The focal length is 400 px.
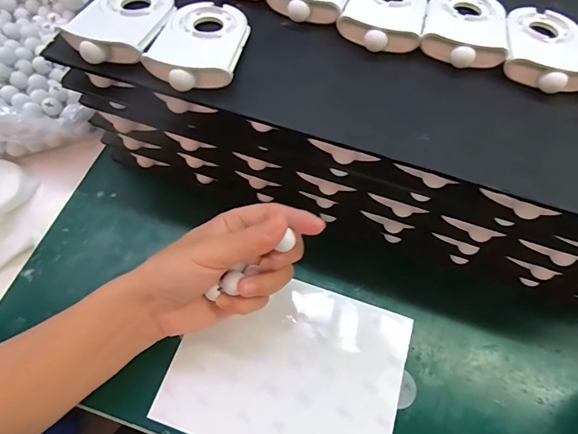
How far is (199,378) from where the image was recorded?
30.7 centimetres

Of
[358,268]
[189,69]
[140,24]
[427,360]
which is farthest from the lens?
[358,268]

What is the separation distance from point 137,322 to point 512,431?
0.282 metres

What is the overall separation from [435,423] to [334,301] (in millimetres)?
115

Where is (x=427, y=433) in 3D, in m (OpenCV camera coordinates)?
(0.102, 0.159, 0.297)

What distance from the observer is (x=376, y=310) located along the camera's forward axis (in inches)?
13.33

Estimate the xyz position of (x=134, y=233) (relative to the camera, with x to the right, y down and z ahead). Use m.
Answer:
(-0.140, 0.015, 0.366)

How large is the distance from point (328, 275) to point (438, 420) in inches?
5.40

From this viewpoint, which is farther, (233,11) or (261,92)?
(233,11)

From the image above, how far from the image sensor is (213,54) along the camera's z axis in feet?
0.873

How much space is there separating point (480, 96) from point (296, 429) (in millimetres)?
268

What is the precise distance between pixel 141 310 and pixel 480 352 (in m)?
0.261

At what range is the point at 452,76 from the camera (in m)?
0.282

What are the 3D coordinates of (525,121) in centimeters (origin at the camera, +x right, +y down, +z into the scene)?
(15.9, -6.4, 27.0)

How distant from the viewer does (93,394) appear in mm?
289

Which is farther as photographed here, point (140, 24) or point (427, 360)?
point (427, 360)

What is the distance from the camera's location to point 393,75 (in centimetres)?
28.3

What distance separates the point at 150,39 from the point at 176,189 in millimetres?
149

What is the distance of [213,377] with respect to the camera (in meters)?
0.307

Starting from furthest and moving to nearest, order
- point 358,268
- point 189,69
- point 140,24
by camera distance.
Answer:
point 358,268, point 140,24, point 189,69

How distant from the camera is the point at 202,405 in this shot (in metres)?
0.300

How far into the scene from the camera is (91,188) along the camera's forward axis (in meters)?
0.380

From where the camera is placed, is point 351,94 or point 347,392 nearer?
point 351,94
